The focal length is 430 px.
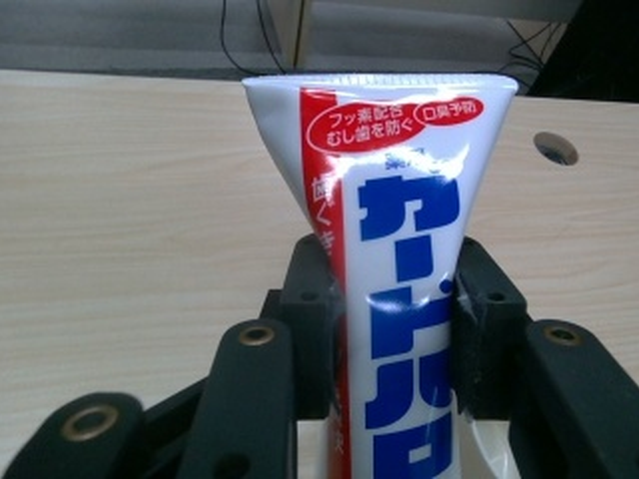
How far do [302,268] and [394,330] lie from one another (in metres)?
0.02

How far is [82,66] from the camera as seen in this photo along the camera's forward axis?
4.406ft

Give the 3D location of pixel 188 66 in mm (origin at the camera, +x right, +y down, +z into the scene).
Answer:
(-411, -546, 1383)

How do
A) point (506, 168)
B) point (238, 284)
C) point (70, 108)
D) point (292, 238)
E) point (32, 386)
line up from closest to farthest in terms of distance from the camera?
point (32, 386)
point (238, 284)
point (292, 238)
point (70, 108)
point (506, 168)

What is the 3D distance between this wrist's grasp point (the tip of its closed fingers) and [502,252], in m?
0.26

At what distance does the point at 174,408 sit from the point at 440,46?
1894 millimetres

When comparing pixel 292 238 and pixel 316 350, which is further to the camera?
pixel 292 238

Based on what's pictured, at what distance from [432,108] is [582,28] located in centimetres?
149.3

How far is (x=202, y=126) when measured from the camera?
365mm

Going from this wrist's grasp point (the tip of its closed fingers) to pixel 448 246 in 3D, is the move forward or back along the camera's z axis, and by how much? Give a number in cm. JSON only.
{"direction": "back", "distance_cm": 2.9}

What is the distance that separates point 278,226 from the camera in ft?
1.04

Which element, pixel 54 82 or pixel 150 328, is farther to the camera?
pixel 54 82

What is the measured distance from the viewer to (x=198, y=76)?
4.509ft

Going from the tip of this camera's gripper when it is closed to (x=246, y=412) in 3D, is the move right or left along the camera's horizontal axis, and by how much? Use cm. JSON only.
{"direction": "left", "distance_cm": 2.6}

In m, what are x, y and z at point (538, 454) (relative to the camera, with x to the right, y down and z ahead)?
(0.035, 0.034, 0.067)

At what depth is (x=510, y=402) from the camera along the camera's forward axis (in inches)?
3.03

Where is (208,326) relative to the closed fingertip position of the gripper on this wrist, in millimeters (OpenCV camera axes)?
(-83, 46, 155)

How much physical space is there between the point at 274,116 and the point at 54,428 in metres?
0.06

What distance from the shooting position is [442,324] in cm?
8.5

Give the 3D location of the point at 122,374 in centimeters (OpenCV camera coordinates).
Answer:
(-10.8, 7.4, 24.3)

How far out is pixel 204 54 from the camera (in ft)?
4.55

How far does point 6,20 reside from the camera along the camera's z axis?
1.21 m

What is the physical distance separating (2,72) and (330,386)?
0.42 meters

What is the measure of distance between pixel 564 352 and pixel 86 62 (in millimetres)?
1571

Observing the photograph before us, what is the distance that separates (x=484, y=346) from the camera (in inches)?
2.95

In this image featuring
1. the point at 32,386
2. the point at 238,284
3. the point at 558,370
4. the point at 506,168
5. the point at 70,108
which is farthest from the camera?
the point at 506,168
